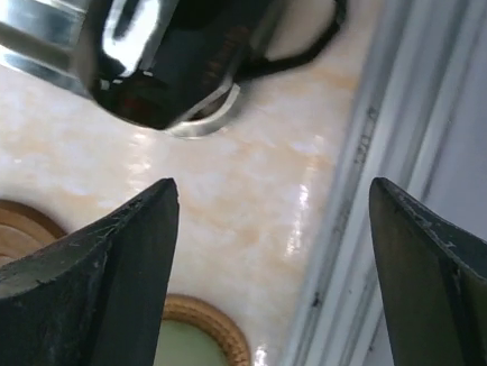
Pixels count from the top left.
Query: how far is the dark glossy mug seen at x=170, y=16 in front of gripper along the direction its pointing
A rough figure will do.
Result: The dark glossy mug seen at x=170, y=16 is 3 in ahead.
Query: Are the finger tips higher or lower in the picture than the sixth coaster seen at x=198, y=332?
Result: The finger tips are higher in the picture.
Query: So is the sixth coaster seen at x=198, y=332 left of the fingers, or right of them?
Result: Left, no doubt.
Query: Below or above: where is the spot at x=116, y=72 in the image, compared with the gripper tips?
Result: The spot at x=116, y=72 appears above the gripper tips in the image.
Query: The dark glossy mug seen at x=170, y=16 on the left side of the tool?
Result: Yes.
